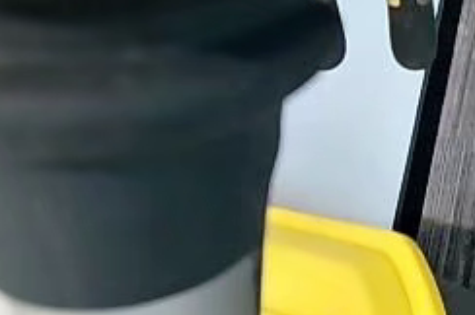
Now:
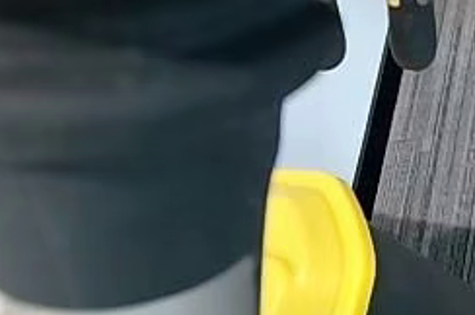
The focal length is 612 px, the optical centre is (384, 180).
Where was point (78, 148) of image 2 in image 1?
on the gripper
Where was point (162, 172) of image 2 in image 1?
on the gripper
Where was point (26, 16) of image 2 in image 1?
on the gripper
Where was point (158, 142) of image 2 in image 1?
on the gripper
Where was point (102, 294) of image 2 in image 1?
on the gripper
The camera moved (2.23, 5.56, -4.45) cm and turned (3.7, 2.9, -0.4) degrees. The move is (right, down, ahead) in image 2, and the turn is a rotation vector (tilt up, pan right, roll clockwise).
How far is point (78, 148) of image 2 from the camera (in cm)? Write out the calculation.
Match in image 1: it moves with the camera, so can't triangulate
Depth ≈ 4.7 cm
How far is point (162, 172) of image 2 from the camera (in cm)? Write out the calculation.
Match in image 1: it moves with the camera, so can't triangulate
Depth ≈ 5.0 cm
